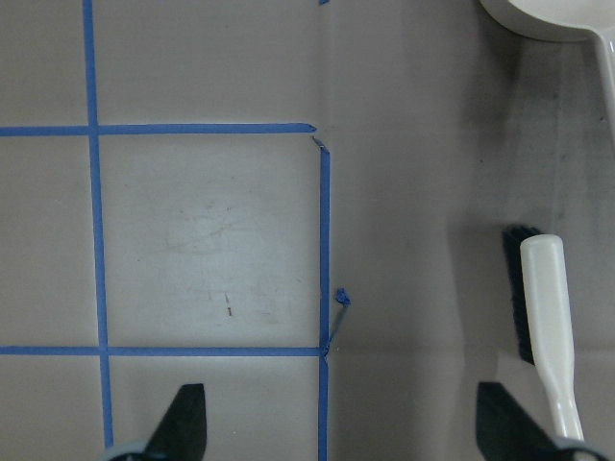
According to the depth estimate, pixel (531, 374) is 48.6 centimetres from the camera.
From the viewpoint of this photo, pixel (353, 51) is 45.2 centimetres away.
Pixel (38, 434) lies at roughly 50.5 centimetres from the camera.
